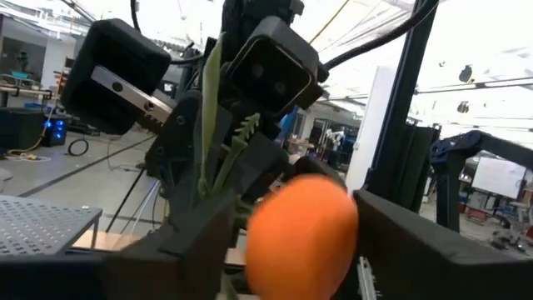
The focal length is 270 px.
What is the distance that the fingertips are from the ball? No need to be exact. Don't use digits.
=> Three centimetres.
